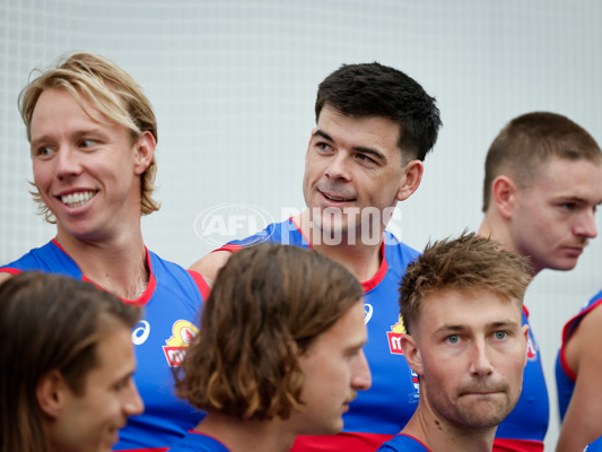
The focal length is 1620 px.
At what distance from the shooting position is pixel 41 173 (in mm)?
4429

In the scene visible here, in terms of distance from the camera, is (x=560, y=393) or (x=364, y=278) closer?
(x=364, y=278)

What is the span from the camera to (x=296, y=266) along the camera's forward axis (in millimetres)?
3355

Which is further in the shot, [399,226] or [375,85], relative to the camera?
[399,226]

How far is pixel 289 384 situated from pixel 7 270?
4.07 feet

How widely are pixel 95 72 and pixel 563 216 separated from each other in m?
2.74

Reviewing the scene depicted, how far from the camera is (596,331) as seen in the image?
6.10 m

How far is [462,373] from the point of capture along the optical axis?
413cm

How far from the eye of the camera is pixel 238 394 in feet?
10.4

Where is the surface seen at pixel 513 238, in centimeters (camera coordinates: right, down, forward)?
(89, 5, 684)

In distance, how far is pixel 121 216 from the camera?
15.2 ft

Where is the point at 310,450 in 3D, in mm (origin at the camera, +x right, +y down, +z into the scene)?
(26, 648, 4691)

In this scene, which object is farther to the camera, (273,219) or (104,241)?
(273,219)

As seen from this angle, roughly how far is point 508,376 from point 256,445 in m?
1.06

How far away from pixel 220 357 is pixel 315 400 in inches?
8.7

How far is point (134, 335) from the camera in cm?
433

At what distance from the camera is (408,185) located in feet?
18.6

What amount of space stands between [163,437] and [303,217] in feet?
5.17

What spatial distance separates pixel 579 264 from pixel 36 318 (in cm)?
987

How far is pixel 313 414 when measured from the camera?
332 centimetres

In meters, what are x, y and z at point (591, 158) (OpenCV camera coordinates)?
(1.24, -0.29, 6.91)

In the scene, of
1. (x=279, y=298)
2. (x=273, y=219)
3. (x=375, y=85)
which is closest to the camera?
(x=279, y=298)

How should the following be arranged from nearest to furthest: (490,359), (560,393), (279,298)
(279,298) < (490,359) < (560,393)
